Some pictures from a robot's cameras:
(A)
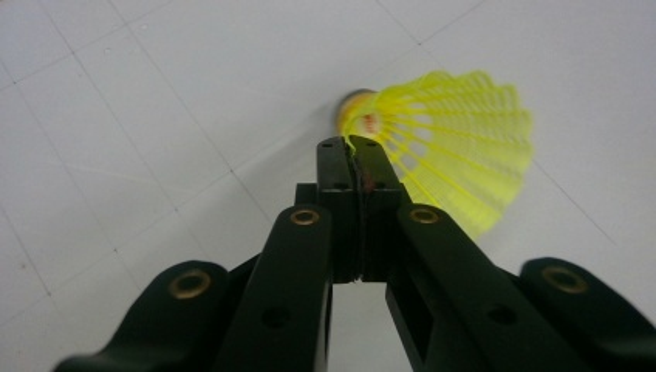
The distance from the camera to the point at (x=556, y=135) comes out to 17.1 centimetres.
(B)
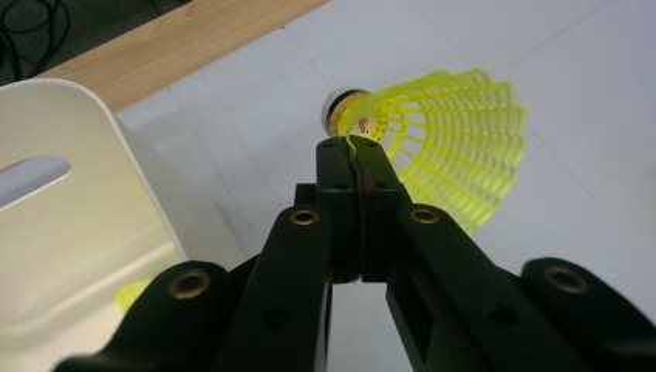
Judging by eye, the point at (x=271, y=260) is 6.6 centimetres from the camera.
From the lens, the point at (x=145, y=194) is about 22.1 centimetres away.
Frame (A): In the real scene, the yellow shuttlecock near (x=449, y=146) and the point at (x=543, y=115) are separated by 5.5 centimetres, point to point.
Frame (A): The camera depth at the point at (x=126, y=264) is 14.4 centimetres.
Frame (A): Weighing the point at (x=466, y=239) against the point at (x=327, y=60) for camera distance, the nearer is the point at (x=466, y=239).
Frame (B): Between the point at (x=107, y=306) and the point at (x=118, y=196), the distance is 9.1 centimetres.
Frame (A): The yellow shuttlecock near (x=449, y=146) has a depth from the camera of 16.8 centimetres.
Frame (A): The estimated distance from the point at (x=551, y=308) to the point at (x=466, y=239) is 2.0 centimetres.
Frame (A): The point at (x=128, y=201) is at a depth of 15.2 centimetres.
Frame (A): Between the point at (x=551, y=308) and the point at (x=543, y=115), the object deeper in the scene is the point at (x=543, y=115).
